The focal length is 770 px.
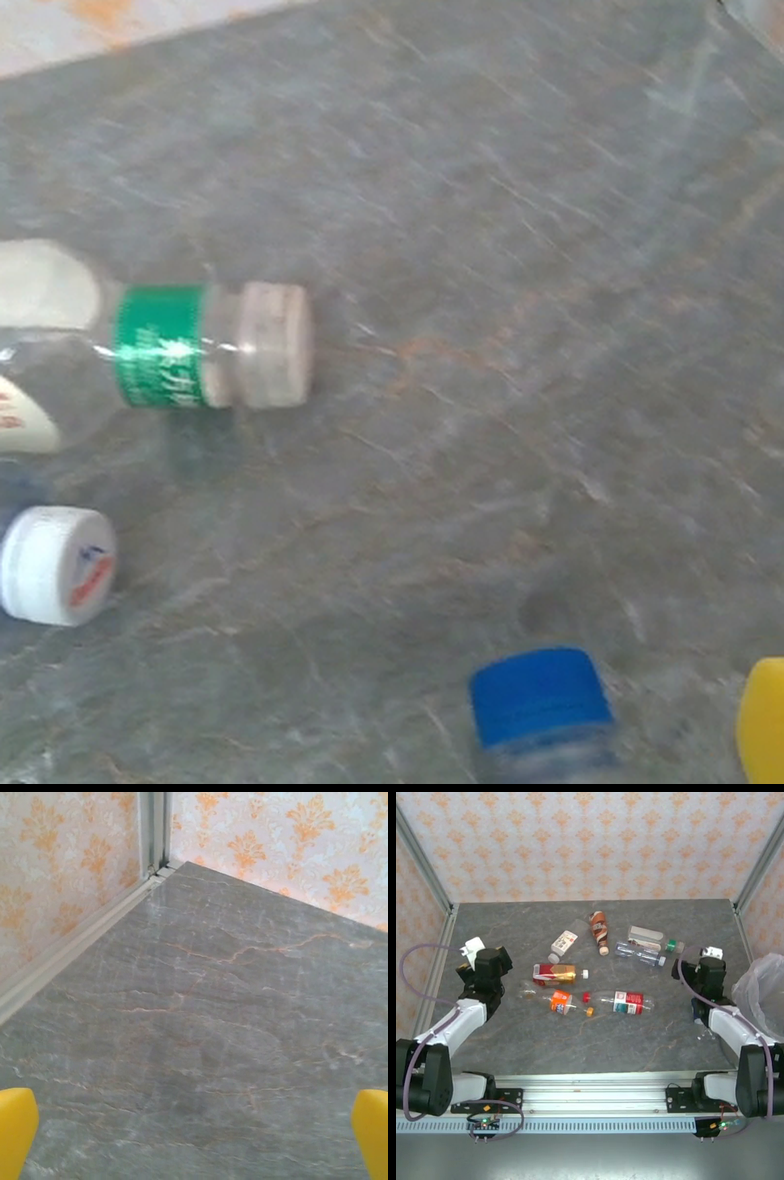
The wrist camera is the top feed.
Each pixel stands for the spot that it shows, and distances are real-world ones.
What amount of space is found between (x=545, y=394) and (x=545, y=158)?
12.4cm

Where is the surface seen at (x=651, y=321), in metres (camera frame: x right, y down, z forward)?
(0.092, -0.025, 0.276)

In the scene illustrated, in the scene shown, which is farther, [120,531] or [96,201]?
[96,201]

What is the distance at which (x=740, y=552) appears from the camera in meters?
0.224

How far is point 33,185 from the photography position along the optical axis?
0.354 meters

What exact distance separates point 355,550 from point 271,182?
18.1 cm

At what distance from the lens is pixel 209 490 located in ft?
0.823

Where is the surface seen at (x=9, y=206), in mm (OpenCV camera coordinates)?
(-178, -86, 347)

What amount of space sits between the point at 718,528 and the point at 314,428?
0.131 metres

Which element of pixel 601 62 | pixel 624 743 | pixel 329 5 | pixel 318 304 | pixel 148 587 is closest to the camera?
pixel 624 743

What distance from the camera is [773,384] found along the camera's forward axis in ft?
0.842

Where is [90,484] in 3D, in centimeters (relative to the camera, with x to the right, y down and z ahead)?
(-10.3, 3.1, 25.5)

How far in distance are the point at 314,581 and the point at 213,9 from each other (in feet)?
1.110

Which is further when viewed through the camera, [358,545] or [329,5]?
[329,5]

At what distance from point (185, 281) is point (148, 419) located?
6.8 cm

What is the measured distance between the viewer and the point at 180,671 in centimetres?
21.7

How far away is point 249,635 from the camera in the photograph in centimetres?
22.1

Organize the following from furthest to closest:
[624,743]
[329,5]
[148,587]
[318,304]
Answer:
[329,5] > [318,304] > [148,587] > [624,743]

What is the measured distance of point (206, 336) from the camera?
23.2cm

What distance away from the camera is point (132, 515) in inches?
9.75

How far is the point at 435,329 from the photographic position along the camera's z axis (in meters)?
0.282

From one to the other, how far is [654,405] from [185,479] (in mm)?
158
